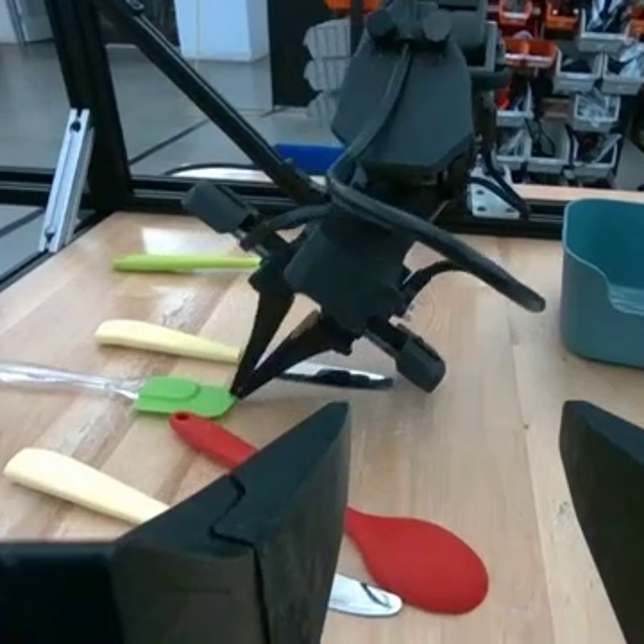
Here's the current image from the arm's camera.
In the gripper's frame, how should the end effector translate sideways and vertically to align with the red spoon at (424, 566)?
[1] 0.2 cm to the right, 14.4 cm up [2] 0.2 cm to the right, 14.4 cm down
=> 2
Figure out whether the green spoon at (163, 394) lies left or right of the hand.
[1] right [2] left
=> 2
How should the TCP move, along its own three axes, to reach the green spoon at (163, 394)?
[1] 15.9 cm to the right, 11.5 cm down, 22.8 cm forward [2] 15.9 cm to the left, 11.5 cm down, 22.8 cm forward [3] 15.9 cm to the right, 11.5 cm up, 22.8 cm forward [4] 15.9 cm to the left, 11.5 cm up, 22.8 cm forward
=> 2
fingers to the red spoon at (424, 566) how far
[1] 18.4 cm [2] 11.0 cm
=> 1
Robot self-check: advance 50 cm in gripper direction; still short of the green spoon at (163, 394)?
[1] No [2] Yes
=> 1
